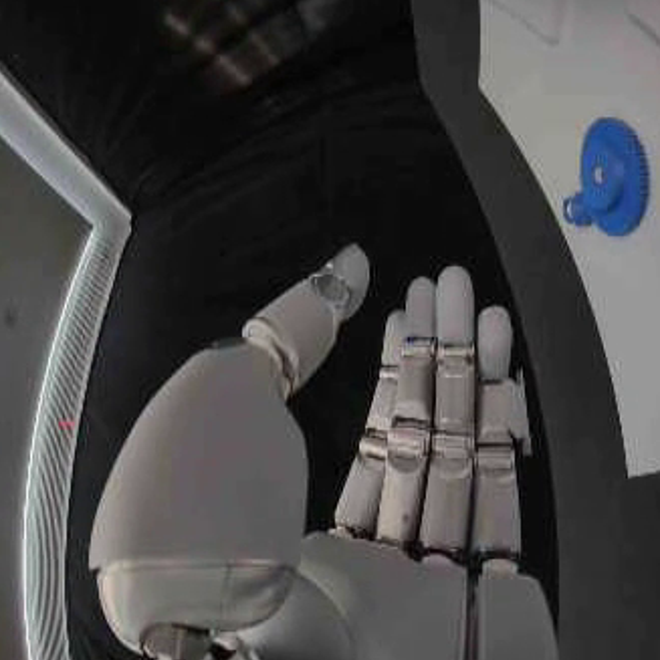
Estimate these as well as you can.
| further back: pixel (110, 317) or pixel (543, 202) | pixel (110, 317) |
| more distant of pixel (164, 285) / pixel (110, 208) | pixel (110, 208) |
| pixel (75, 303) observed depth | 45 inches |
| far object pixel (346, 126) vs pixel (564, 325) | pixel (346, 126) |
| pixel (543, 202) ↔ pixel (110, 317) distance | 69 inches |
